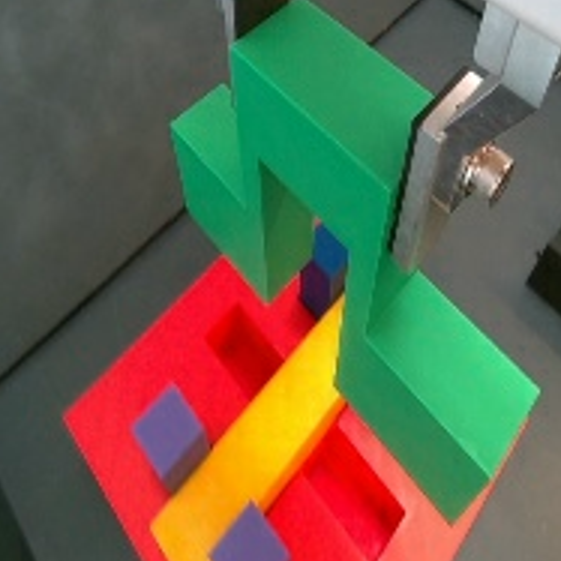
Where along the depth axis is the point at (x=313, y=115), counting from the camera?
[A] 8.3 centimetres
[B] 13.4 centimetres
[B]

Where along the depth axis is the point at (x=292, y=229), counting from the camera?
[A] 42.3 centimetres
[B] 21.1 centimetres
[B]

How far is the point at (x=313, y=115) located from the point at (x=43, y=244)?
[A] 17.0 centimetres
[B] 69.1 centimetres
[C] 34.3 centimetres
[C]

Give me the range from the camera to the point at (x=1, y=529).
[A] 21.1 centimetres
[B] 33.7 centimetres
[C] 54.0 centimetres
[D] 13.2 centimetres
[B]

Depth to the point at (x=61, y=55), please.
[A] 39.7 centimetres
[B] 80.6 centimetres
[A]

Does the point at (x=43, y=244) sit beyond the 85 centimetres mark from the camera?
[A] Yes
[B] No
[B]

